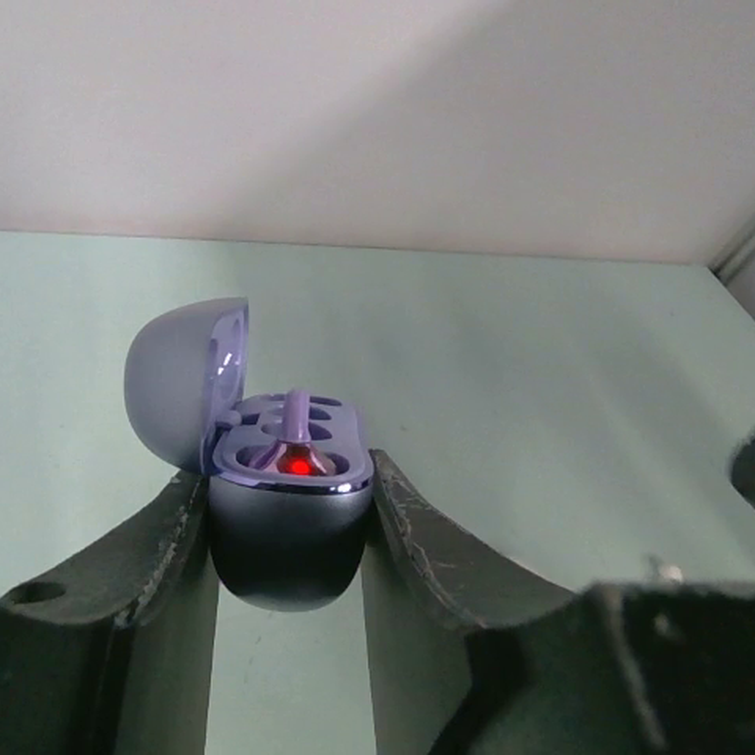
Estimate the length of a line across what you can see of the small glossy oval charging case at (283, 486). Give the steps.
Real size ≈ 5.5 cm
Opposite edges: (181, 309), (343, 590)
Size in pixels = √((343 − 181)² + (590 − 309)²) = 324 px
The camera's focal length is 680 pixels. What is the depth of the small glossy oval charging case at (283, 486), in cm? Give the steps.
Depth = focal length × real size ÷ size in pixels = 680 × 5.5 ÷ 324 = 11.5 cm
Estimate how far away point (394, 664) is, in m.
0.10
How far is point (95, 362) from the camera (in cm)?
56.2
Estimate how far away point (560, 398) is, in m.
0.69
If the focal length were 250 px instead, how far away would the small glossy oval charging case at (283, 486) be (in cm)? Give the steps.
Depth = focal length × real size ÷ size in pixels = 250 × 5.5 ÷ 324 = 4.2 cm
